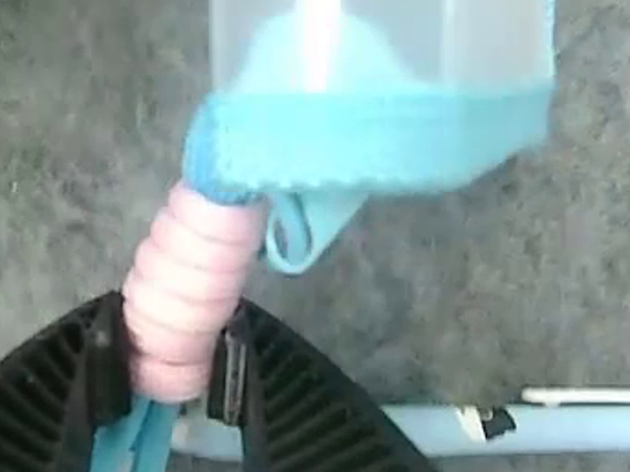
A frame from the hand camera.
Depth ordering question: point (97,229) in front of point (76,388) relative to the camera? no
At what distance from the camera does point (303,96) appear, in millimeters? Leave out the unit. 101
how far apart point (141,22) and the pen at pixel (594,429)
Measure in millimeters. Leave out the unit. 142
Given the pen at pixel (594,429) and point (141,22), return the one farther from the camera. pen at pixel (594,429)
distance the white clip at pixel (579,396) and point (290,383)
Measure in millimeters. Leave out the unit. 118
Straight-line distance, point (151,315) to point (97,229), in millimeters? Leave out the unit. 57
